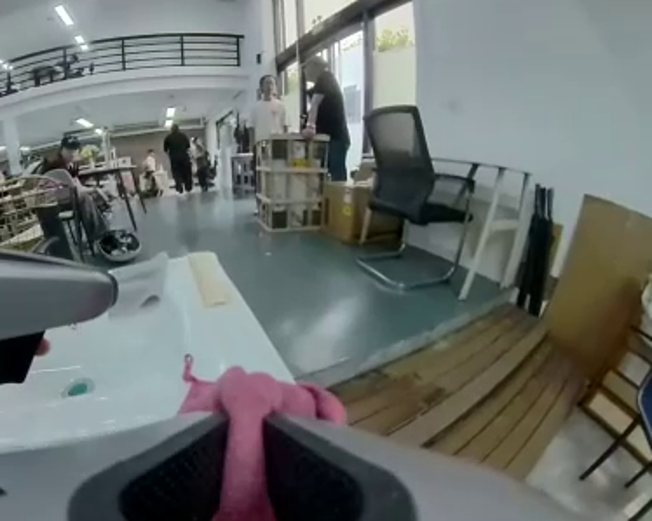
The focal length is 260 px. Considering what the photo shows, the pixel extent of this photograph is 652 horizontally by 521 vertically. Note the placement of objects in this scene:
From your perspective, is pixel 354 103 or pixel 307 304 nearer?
pixel 307 304

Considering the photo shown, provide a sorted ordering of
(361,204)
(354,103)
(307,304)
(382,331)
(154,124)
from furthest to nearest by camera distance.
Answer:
(154,124)
(354,103)
(361,204)
(307,304)
(382,331)

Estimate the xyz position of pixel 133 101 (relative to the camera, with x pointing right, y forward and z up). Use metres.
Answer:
(-3.833, 4.187, 3.555)

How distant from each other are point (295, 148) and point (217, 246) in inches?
43.28

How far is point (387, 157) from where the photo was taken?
1.55 meters

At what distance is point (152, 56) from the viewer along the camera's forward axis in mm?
3831

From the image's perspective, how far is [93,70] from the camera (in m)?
3.25

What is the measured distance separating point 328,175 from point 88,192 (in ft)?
7.08

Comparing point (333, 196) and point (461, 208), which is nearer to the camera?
point (461, 208)

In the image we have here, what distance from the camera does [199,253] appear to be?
517 millimetres

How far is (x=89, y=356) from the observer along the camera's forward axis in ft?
1.04

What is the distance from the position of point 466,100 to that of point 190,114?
217.99 inches

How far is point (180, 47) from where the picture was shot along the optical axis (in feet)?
13.03

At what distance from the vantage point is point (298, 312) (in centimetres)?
122.0

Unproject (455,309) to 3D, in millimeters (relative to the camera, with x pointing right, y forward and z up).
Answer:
(699, 1389, -246)

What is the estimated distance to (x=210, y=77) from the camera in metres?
4.51

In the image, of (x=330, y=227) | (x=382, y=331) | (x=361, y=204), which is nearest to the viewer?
(x=382, y=331)

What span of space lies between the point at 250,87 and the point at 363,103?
3.10 meters

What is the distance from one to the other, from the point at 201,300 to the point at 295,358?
0.64 metres

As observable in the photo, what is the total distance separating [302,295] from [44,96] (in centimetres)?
607.5

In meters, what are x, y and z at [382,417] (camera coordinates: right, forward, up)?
(0.217, 0.836, -0.529)

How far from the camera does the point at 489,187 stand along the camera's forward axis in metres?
1.81

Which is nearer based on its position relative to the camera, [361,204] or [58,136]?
[361,204]
